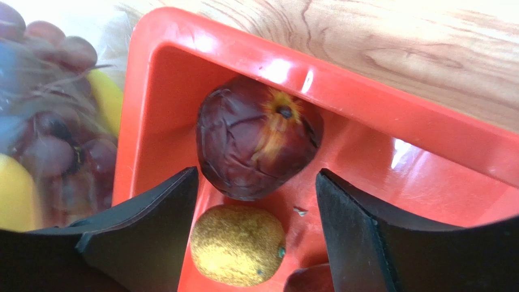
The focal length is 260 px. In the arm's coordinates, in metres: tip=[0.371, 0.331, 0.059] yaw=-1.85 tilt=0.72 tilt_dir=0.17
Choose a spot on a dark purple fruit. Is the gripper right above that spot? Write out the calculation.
Dark purple fruit: pixel (256, 143)
Going straight down, the gripper lands at: (255, 175)
Error right in the picture ≈ 0.011 m
Error up in the picture ≈ 0.024 m
Picture right, in the arm's axes = (cos(yaw), sin(yaw)) = (cos(-1.85), sin(-1.85)) = (-0.276, -0.961)
Picture up, in the arm's axes = (-sin(yaw), cos(yaw)) = (0.961, -0.276)
Move = error right × picture right + error up × picture up = 0.011 × (-0.276, -0.961) + 0.024 × (0.961, -0.276) = (0.020, -0.017) m
Goal = tip + move = (0.371, 0.331) + (0.020, -0.017) = (0.391, 0.314) m
Length of the move = √(0.020² + (-0.017)²) = 0.026 m
Lined up (within 0.02 m)? 0.026 ≥ 0.02, so no
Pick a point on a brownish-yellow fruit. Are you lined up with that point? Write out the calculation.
Brownish-yellow fruit: pixel (237, 243)
Going straight down, the gripper lands at: (255, 175)
Error right in the picture ≈ -0.009 m
Error up in the picture ≈ -0.043 m
Picture right, in the arm's axes = (cos(yaw), sin(yaw)) = (cos(-1.85), sin(-1.85)) = (-0.276, -0.961)
Picture up, in the arm's axes = (-sin(yaw), cos(yaw)) = (0.961, -0.276)
Move = error right × picture right + error up × picture up = -0.009 × (-0.276, -0.961) + (-0.043) × (0.961, -0.276) = (-0.039, 0.021) m
Goal = tip + move = (0.371, 0.331) + (-0.039, 0.021) = (0.332, 0.352) m
Length of the move = √((-0.039)² + 0.021²) = 0.044 m
Lined up (within 0.02 m)? 0.044 ≥ 0.02, so no
